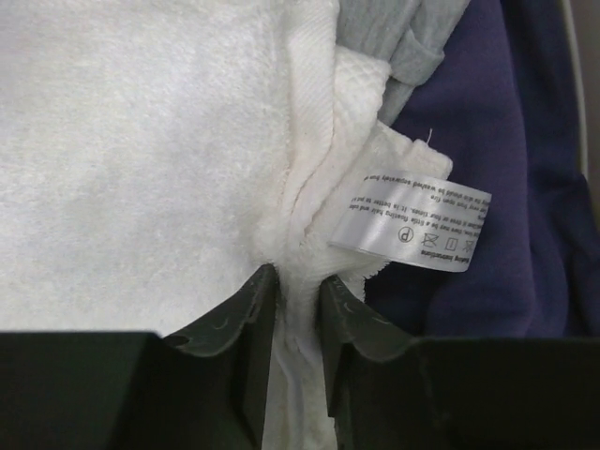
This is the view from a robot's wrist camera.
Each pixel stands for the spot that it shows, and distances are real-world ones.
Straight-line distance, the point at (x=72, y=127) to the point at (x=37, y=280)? 64 millimeters
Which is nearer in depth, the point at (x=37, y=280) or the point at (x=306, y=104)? the point at (x=306, y=104)
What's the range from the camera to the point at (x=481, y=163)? 123 millimeters
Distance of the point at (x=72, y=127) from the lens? 130 millimeters
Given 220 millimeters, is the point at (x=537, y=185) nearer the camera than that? yes
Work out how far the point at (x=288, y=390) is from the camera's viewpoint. 138 millimeters
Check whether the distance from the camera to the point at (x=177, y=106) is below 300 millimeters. yes
